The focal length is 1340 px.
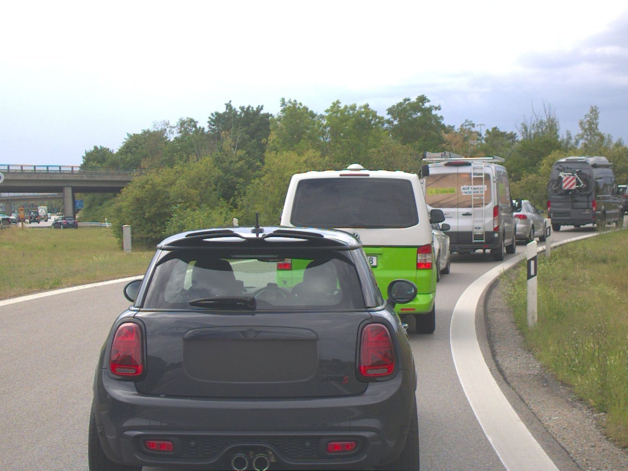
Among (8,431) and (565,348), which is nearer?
(8,431)

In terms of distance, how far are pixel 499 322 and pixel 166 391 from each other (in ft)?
39.6

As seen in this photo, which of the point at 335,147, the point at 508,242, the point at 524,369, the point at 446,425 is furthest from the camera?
the point at 335,147

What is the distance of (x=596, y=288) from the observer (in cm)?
2302

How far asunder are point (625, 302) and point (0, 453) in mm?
15485

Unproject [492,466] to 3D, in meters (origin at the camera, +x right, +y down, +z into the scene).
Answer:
(1.06, 1.37, 8.02)

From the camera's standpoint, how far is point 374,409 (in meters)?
6.73

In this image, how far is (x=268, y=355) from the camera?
6.73m

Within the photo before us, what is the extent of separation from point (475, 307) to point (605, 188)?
3324 cm

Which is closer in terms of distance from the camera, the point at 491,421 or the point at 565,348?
the point at 491,421

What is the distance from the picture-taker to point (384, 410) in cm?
674

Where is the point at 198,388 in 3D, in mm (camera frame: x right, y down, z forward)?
(-566, 742, 6567)

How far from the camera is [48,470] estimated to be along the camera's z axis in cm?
788

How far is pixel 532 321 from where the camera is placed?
17.4 m

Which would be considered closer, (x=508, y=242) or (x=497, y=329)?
(x=497, y=329)

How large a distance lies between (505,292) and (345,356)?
17.3 m

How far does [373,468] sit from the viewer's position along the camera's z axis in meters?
6.68

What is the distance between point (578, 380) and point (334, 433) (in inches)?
224

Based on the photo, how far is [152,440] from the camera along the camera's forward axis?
267 inches

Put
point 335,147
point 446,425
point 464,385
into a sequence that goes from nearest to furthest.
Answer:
point 446,425
point 464,385
point 335,147

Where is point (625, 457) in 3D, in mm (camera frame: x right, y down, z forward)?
(2001, 1420, 8687)

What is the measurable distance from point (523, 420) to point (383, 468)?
128 inches

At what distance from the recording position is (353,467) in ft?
21.9
